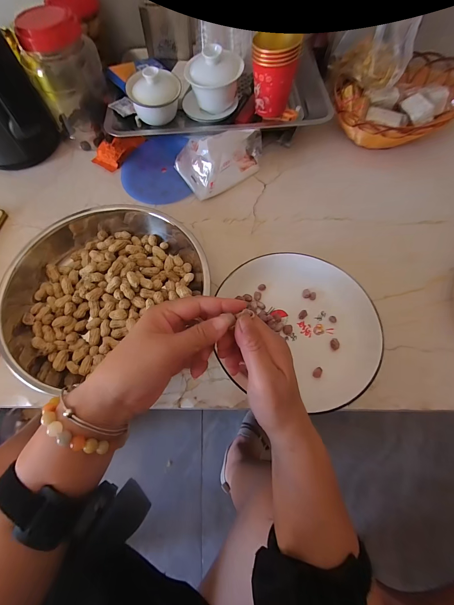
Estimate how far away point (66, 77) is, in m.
0.441
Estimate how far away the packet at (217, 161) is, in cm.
46.0
